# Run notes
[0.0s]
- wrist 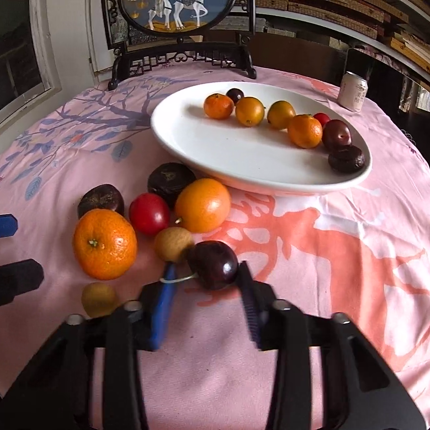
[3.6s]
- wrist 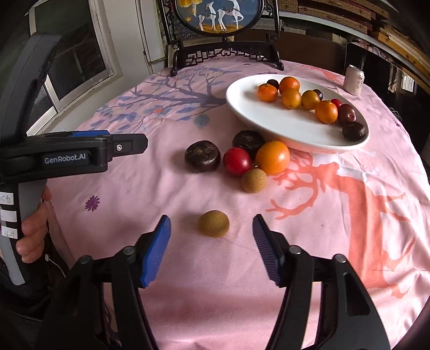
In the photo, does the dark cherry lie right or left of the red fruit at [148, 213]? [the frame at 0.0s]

Right

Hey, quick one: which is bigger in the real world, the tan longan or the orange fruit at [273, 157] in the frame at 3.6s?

The orange fruit

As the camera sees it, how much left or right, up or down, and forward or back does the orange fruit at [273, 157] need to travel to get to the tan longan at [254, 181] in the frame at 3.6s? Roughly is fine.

Left by 2 centimeters, down by 2 centimeters and back by 1 centimeter

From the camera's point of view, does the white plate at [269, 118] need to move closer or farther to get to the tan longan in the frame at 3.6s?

Closer

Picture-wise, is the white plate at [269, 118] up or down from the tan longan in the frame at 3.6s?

Up

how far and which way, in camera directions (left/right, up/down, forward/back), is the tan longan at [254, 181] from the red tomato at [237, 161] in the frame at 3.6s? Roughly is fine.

Right by 1 centimeter, down by 2 centimeters and back by 1 centimeter

